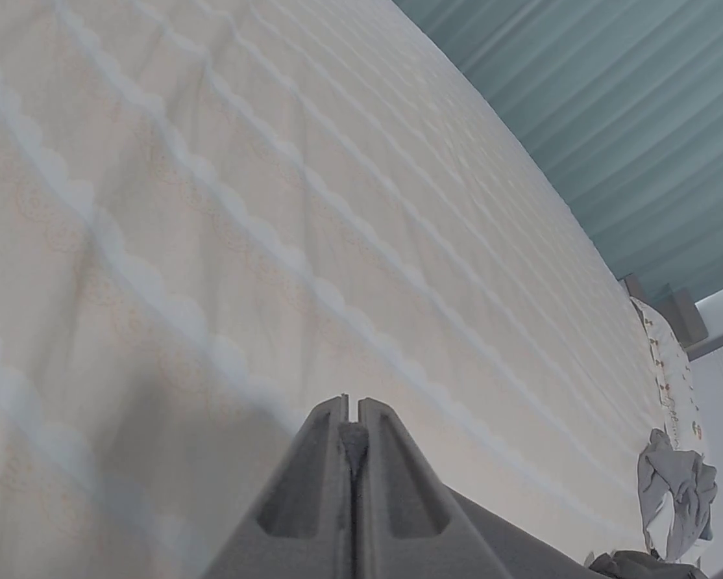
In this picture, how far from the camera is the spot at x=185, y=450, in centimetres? 13.2 cm
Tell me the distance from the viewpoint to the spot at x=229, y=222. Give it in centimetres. 18.9 cm
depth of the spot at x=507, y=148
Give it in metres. 0.791 m
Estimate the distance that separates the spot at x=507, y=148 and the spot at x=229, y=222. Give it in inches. 32.5 in
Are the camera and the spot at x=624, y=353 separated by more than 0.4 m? Yes
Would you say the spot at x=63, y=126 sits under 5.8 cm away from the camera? No
